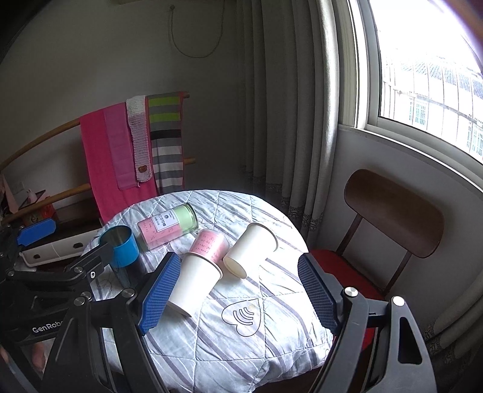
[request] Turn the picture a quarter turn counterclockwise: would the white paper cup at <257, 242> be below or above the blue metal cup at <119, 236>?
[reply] above
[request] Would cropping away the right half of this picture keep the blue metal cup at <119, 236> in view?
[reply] yes
